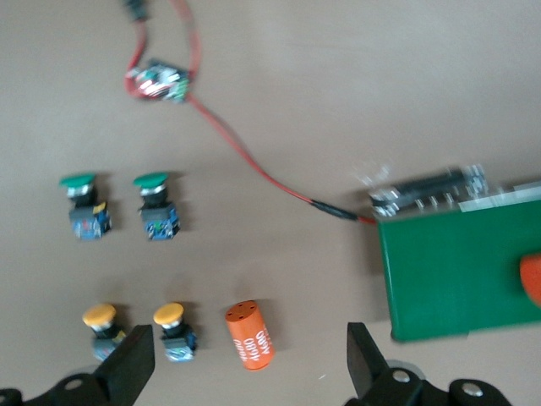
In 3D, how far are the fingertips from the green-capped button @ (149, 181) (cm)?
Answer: About 26.5 centimetres
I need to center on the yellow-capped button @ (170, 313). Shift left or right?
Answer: Left
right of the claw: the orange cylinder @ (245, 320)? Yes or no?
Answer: No
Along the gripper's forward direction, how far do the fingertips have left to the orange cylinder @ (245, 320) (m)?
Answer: About 0.240 metres
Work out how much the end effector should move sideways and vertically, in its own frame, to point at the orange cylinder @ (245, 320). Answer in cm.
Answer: Left: 2.5 centimetres, down: 10.3 centimetres
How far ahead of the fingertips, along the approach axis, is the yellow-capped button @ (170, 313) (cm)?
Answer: About 26.5 centimetres
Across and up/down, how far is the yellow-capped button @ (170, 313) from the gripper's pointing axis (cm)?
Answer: Left: 12.8 centimetres, down: 10.4 centimetres
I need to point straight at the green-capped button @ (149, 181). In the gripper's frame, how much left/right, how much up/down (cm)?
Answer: Left: 13.2 centimetres, up: 7.2 centimetres
